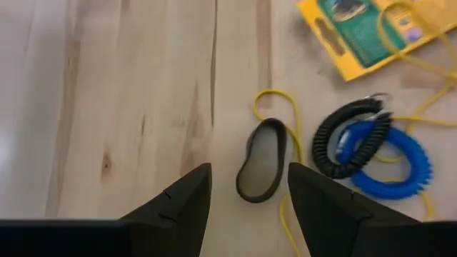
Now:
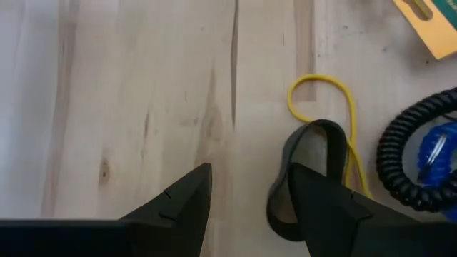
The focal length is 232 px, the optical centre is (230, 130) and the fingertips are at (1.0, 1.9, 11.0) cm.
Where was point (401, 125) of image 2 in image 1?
[327, 124]
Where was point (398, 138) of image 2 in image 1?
[324, 133]
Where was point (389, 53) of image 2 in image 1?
[322, 75]
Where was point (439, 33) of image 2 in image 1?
[348, 64]
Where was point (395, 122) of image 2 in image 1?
[324, 123]
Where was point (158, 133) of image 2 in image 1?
[153, 132]
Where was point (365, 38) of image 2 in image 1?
[306, 65]
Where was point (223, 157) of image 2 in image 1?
[204, 150]
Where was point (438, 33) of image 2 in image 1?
[348, 64]
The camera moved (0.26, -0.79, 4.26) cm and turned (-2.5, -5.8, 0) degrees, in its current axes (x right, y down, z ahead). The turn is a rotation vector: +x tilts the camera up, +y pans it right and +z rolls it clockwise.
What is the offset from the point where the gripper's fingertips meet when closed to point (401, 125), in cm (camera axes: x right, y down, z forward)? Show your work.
Same point in image 1: (327, 124)
Lens distortion: small
With the camera's turn undone = (327, 124) rotated by (2.5, 5.8, 0) degrees = (356, 113)
Disparity in x = 356 - 401 = -45 px
Pixels from centre = 356 - 230 = 126 px
Depth = (focal length * move right - pixels from centre * move ahead) / disparity = (232 * 0.26 - 126 * 4.26) / (-45) = (60.32 - 536.76) / (-45) = -476.44 / (-45) = 10.6 cm
Right of the camera = (x - centre x) * depth / focal length = (401 - 230) * 10.6 / 232 = 7.8 cm
Down from the camera = (y - centre y) * depth / focal length = (125 - 130) * 10.6 / 232 = -0.2 cm
From the fingertips = (right, down, depth) - fingertips = (7.8, -0.2, 10.6) - (1.0, 1.9, 11.0) = (6.8, -2.1, -0.4) cm
Would closing now pinch that exact spot? no
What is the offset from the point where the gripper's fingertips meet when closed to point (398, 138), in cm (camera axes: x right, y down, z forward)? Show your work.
Same point in image 1: (324, 133)
Lens distortion: small
With the camera's turn undone = (324, 133) rotated by (2.5, 5.8, 0) degrees = (353, 123)
Disparity in x = 353 - 398 = -45 px
Pixels from centre = 353 - 230 = 123 px
Depth = (focal length * move right - pixels from centre * move ahead) / disparity = (232 * 0.26 - 123 * 4.26) / (-45) = (60.32 - 523.98) / (-45) = -463.66 / (-45) = 10.3 cm
Right of the camera = (x - centre x) * depth / focal length = (398 - 230) * 10.3 / 232 = 7.5 cm
Down from the camera = (y - centre y) * depth / focal length = (138 - 130) * 10.3 / 232 = 0.4 cm
From the fingertips = (right, down, depth) - fingertips = (7.5, 0.4, 10.3) - (1.0, 1.9, 11.0) = (6.5, -1.5, -0.7) cm
Would closing now pinch that exact spot? no
